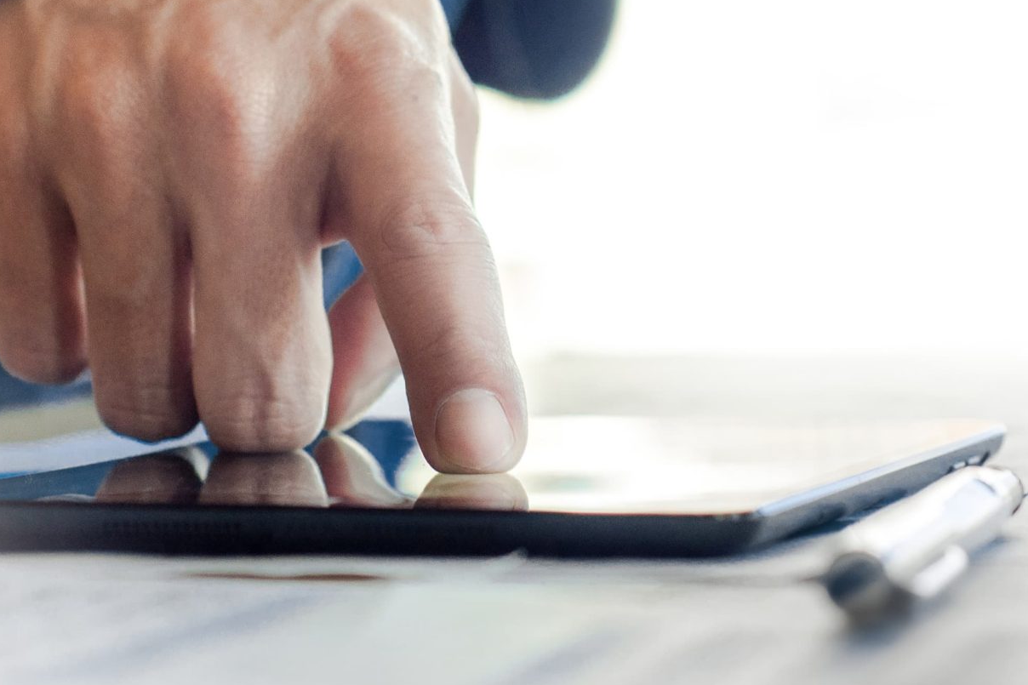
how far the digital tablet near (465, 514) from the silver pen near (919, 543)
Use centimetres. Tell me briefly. approx 9.5 centimeters
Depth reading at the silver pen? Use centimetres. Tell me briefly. It's roughly 40.7 centimeters from the lens.
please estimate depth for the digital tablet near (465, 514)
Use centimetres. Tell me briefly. I'd say 45.4 centimeters.
